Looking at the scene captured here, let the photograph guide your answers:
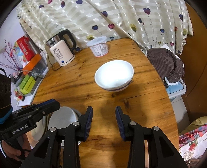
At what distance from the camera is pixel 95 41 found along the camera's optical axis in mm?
378

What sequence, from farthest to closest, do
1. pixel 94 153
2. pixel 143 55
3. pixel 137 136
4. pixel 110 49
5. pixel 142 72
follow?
1. pixel 110 49
2. pixel 143 55
3. pixel 142 72
4. pixel 94 153
5. pixel 137 136

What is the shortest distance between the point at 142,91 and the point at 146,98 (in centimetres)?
2.8

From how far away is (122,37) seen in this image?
538 mm

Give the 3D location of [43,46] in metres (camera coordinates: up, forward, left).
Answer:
(0.359, 0.466, 0.522)

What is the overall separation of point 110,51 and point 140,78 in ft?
0.86

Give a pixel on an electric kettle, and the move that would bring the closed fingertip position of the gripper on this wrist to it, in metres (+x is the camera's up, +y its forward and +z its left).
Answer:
(62,50), offset (0.289, 0.317, 0.280)

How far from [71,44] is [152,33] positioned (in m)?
0.70

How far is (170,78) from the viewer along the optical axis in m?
0.45

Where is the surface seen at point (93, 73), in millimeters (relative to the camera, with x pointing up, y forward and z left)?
(64, 347, 42)

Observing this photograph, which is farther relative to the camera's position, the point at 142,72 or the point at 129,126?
the point at 142,72

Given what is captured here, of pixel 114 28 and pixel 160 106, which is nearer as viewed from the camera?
pixel 160 106

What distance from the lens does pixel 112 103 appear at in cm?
23.1

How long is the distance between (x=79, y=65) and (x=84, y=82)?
0.17 meters

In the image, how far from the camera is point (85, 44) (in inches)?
22.38

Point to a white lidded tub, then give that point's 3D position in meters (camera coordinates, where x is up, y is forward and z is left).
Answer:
(99, 46), at (0.207, 0.363, 0.021)

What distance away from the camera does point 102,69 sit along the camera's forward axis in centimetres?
25.0

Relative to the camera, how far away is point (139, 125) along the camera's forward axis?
72mm

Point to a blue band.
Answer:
(121, 87)

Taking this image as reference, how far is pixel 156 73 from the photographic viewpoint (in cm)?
23.8
